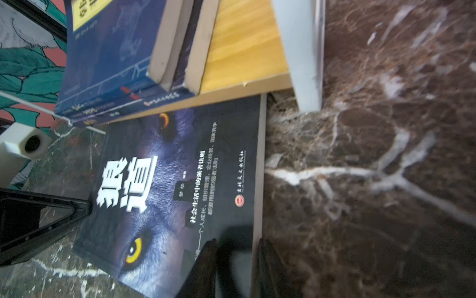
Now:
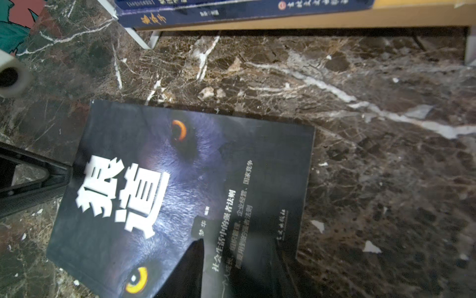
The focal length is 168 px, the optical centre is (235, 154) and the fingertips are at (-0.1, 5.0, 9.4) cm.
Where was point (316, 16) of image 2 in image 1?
[169, 104]
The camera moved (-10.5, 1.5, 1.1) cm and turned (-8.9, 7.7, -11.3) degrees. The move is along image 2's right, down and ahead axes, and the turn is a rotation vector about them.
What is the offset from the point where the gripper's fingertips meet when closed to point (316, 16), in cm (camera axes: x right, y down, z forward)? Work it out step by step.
Match in image 1: (169, 104)
Lens distortion: small
Without the rotation = (169, 104) rotated by (8.9, -7.7, 11.3) degrees = (151, 53)
Shift in x = 151 − 316 = -165 px
Pixels from centre = 151 − 235 = -84 px
Depth = (focal length × move right − pixels from centre × move ahead) ÷ shift = (168 × (-10.5) − (-84) × 1.1) ÷ (-165) = (-1764 − (-92.4)) ÷ (-165) = -1671.6 ÷ (-165) = 10.1 cm
Right of the camera ≈ 4.9 cm
Down from the camera ≈ -7.8 cm
From the fingertips = (right, down, depth) − fingertips = (4.9, -7.8, 10.1) − (-0.1, 5.0, 9.4) = (5.0, -12.8, 0.7) cm
Would closing now pinch that exact spot? no
